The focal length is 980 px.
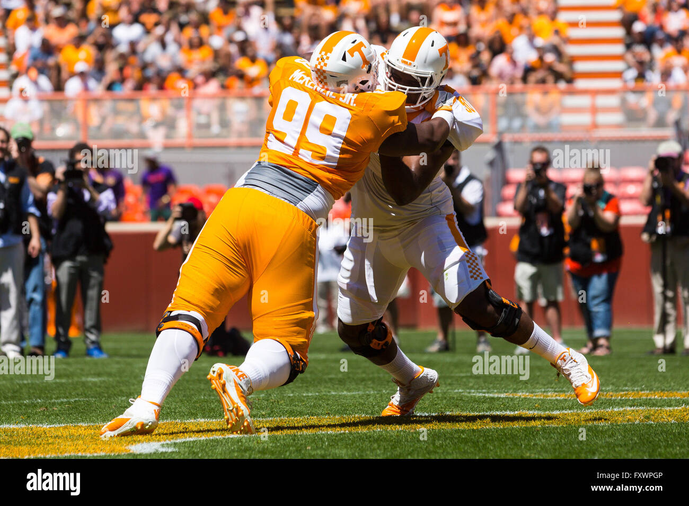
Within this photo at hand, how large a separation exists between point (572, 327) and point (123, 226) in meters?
6.57

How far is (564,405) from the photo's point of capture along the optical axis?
5789mm

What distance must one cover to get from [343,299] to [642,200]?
5.75m

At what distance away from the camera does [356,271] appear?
5293mm

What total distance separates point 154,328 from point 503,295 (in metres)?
4.94

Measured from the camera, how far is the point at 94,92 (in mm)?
17375

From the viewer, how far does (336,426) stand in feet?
16.1

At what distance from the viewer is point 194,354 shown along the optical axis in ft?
14.2

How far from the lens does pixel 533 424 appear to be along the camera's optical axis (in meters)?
4.95

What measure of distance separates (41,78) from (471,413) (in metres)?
14.5

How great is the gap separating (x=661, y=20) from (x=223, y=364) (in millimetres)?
16040

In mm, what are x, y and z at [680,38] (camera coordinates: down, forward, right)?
(-3882, 17766, 6080)

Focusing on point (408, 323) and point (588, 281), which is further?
point (408, 323)

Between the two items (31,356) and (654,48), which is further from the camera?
(654,48)

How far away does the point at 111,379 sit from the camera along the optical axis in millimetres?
7617

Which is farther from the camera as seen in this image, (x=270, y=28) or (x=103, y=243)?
(x=270, y=28)

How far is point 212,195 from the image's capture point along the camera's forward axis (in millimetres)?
15031

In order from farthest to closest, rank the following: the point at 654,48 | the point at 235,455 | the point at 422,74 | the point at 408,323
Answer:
the point at 654,48 > the point at 408,323 > the point at 422,74 > the point at 235,455

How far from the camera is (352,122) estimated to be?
175 inches

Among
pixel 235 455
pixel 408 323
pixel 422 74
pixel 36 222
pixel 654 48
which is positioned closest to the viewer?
pixel 235 455

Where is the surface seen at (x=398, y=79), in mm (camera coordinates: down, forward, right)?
(-873, 4934, 273)

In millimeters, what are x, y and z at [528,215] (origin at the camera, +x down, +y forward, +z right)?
(-397, 10289, 1931)
